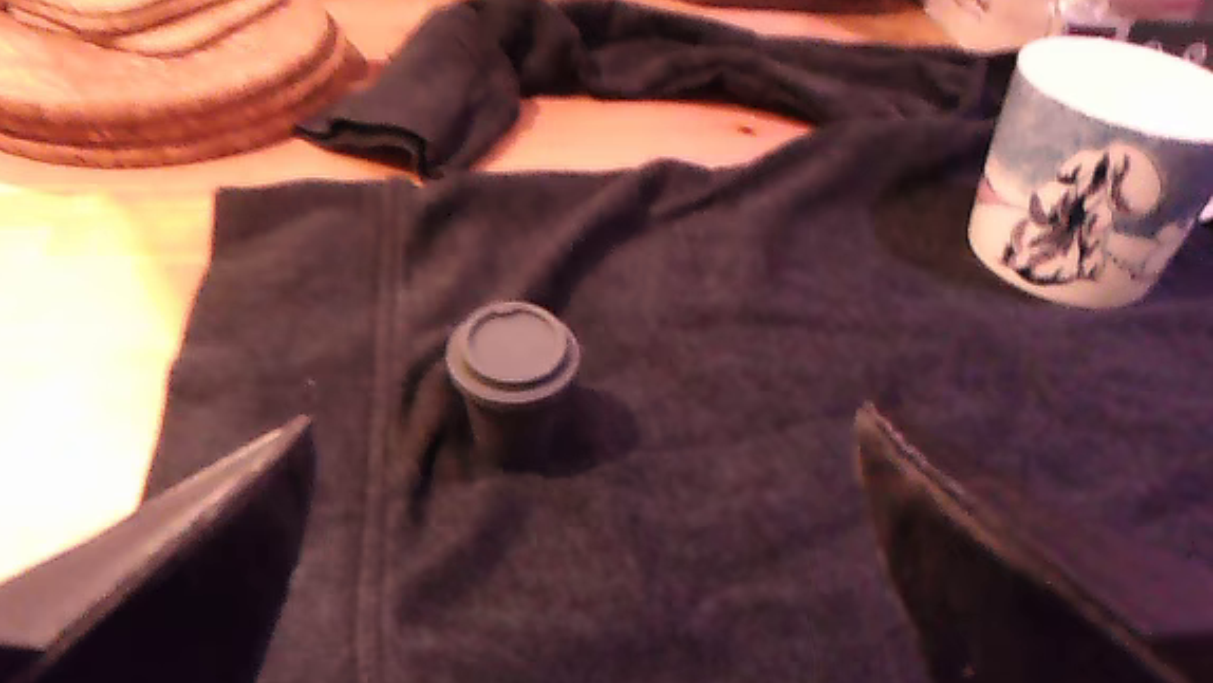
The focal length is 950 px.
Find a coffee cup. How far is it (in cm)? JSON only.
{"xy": [1093, 170], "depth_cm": 34.2}
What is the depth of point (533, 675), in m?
0.227
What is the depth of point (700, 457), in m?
0.288
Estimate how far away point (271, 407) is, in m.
0.293
